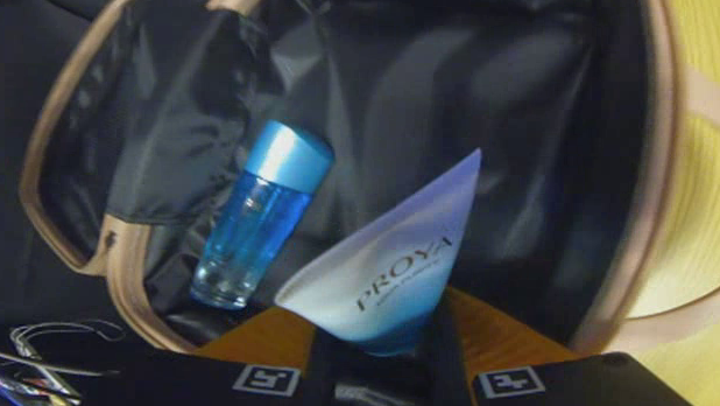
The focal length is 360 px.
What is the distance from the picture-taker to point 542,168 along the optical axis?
0.171 metres

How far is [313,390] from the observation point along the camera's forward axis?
0.254 feet

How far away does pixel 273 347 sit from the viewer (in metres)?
0.100

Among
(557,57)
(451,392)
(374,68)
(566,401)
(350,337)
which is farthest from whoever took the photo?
(374,68)

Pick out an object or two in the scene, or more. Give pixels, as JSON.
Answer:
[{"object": "white-blue squeeze tube", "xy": [389, 275]}, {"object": "blue glass bottle", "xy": [255, 217]}]

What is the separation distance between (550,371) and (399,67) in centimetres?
20.2

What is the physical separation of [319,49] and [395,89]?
69 millimetres

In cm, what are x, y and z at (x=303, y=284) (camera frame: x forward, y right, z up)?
(9.6, -1.6, -2.6)

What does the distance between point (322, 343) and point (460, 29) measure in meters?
0.209

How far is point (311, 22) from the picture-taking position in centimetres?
22.5

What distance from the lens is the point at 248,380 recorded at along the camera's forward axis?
0.075m

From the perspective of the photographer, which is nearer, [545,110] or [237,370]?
[237,370]

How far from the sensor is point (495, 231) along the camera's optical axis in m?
0.180

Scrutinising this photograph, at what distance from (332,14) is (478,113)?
137mm

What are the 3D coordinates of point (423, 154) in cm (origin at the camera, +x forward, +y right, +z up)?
(19.8, 3.6, 3.1)

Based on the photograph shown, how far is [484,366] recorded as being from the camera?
87 millimetres

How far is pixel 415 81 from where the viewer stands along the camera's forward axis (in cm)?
20.2

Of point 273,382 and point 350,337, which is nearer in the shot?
point 273,382
